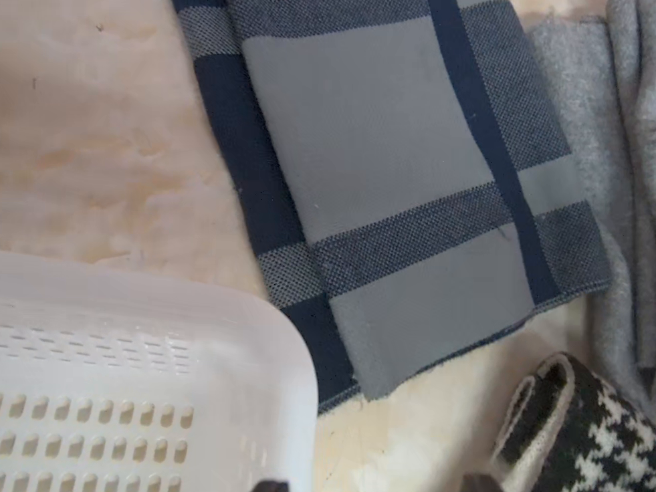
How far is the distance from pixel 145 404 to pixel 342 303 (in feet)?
0.37

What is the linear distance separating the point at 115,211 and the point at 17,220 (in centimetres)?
4.6

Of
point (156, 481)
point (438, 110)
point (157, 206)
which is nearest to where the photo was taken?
point (156, 481)

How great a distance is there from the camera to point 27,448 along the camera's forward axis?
230mm

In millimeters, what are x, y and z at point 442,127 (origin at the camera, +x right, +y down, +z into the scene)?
(77, -73, 291)

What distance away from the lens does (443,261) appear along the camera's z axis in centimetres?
27.2

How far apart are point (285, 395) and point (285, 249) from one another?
0.369ft

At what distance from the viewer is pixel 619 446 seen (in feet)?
0.79

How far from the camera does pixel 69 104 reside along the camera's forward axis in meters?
0.27

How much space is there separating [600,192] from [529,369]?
0.435 feet

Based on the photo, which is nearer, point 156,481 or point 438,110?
point 156,481

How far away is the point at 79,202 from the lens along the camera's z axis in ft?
0.85

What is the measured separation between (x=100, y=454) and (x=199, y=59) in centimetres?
20.9

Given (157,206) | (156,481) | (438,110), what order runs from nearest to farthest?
(156,481) → (157,206) → (438,110)

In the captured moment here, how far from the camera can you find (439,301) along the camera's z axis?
10.48 inches

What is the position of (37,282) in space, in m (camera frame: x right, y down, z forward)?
(-0.094, 0.011, 0.155)

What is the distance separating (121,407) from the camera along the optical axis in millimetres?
240

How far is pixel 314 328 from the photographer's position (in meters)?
0.26

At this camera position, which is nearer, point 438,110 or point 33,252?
point 33,252

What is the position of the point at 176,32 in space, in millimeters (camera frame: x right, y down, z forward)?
(-93, -125, 291)

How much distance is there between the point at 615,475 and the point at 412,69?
260 millimetres

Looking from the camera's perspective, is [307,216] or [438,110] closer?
[307,216]

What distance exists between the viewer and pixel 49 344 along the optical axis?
204mm
